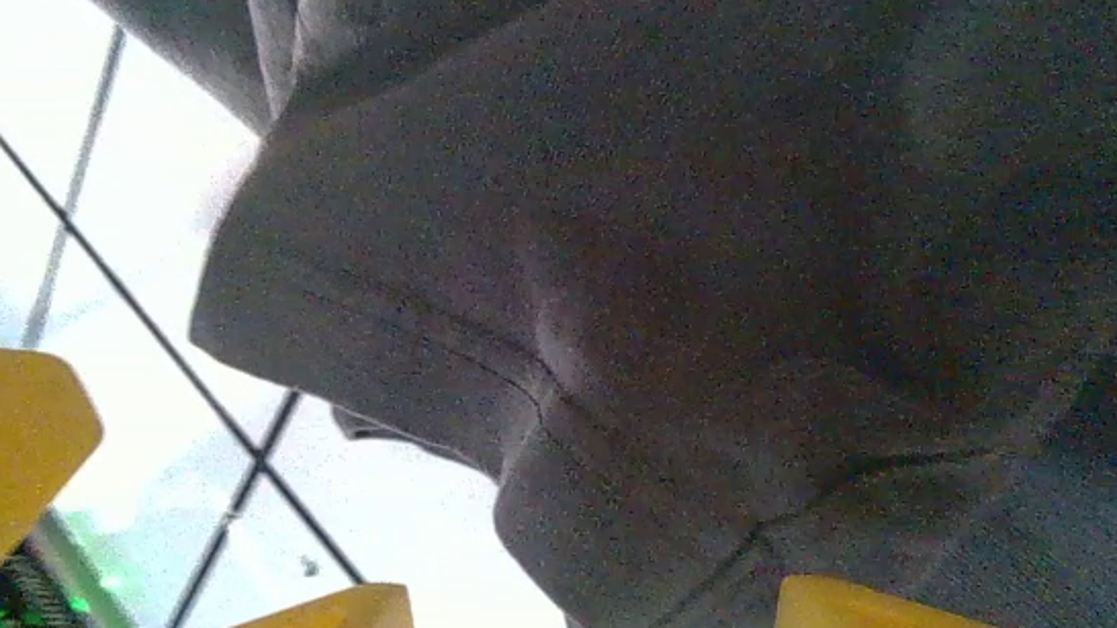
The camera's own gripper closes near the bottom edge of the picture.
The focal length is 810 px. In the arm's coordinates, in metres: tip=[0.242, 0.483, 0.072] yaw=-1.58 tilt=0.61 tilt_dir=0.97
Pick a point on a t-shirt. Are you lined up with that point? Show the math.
T-shirt: pixel (741, 193)
Spot straight below the gripper: (652, 570)
Error right in the image ≈ 0.005 m
Error up in the image ≈ 0.049 m
Image right, in the arm's axes = (cos(yaw), sin(yaw)) = (cos(-1.58), sin(-1.58)) = (-0.009, -1.000)
Image up, in the arm's axes = (-sin(yaw), cos(yaw)) = (1.000, -0.009)
Move = error right × image right + error up × image up = 0.005 × (-0.009, -1.000) + 0.049 × (1.000, -0.009) = (0.049, -0.005) m
Target = tip + move = (0.242, 0.483) + (0.049, -0.005) = (0.291, 0.478) m
Length of the move = √(0.049² + (-0.005)²) = 0.049 m
Lined up (within 0.02 m)? 0.049 ≥ 0.02, so no
